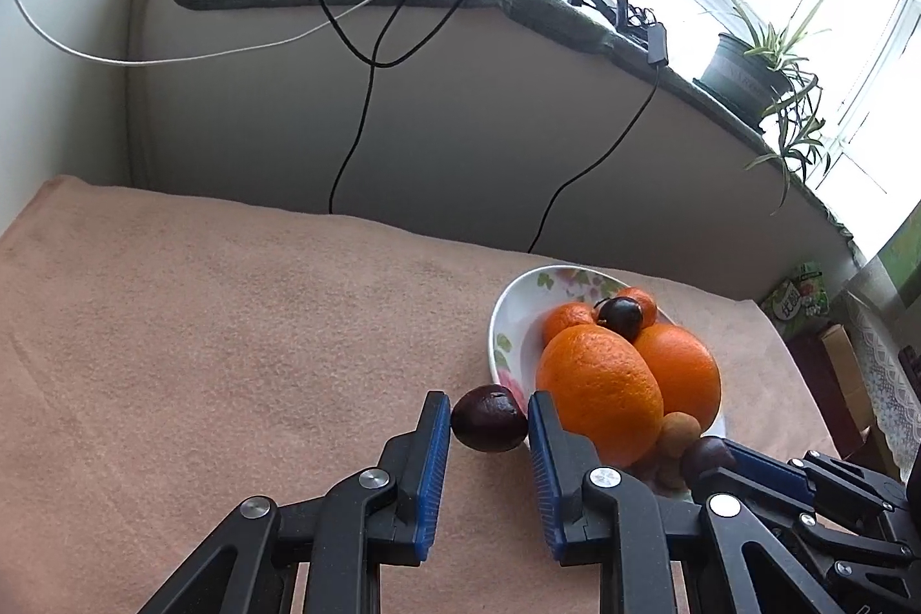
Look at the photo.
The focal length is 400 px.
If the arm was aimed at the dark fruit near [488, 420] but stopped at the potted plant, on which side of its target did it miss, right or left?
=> Right.
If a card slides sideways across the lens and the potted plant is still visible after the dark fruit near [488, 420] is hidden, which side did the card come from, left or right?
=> Left.
